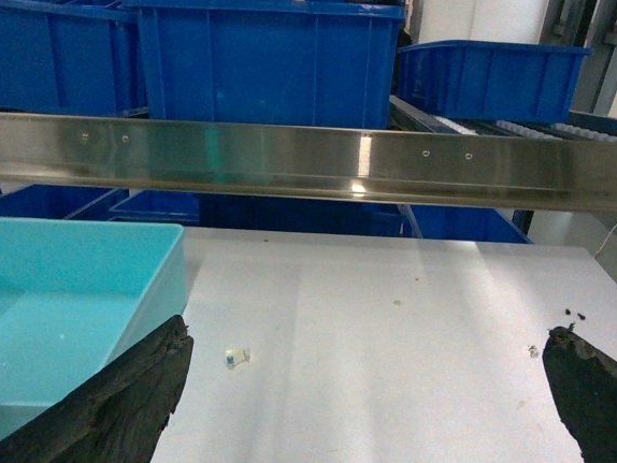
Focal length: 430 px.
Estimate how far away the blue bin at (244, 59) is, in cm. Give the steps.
Physical size: about 32.6 cm
Edges: (143, 55), (392, 66)
Size in pixels = sqrt((392 - 143)^2 + (66 - 55)^2) = 249 px
Distance from the camera = focal length * physical size / size in pixels = 430 * 32.6 / 249 = 56.3 cm
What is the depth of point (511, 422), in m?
0.398
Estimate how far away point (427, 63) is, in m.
1.112
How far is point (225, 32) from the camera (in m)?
0.544
